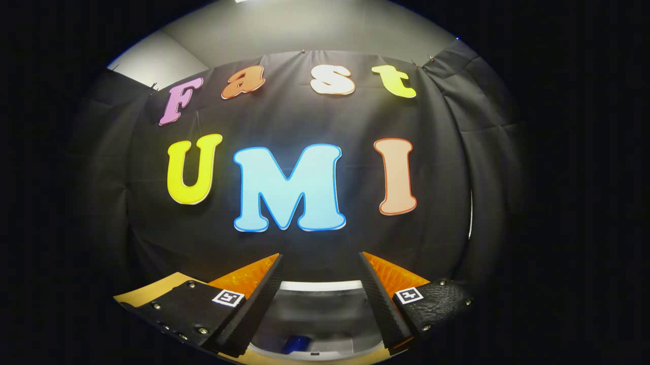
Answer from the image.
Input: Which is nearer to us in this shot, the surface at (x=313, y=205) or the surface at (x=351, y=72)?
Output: The surface at (x=313, y=205)
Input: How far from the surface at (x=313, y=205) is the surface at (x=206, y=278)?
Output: About 60.0 centimetres
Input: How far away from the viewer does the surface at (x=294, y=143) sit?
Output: About 49.8 centimetres
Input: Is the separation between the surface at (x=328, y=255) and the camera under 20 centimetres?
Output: No
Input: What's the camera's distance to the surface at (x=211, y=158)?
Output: About 48.2 centimetres
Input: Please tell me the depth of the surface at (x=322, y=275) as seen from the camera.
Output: About 46.8 centimetres
